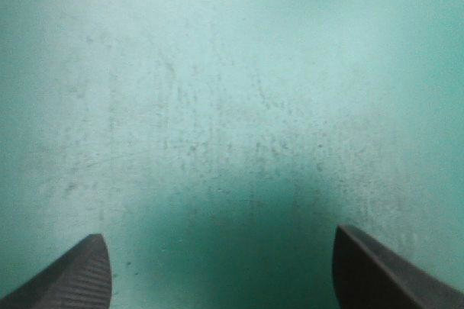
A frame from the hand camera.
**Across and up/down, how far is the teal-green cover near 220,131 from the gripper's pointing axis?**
right by 0.5 centimeters; down by 3.5 centimeters

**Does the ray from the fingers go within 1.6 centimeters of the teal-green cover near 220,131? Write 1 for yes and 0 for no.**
0

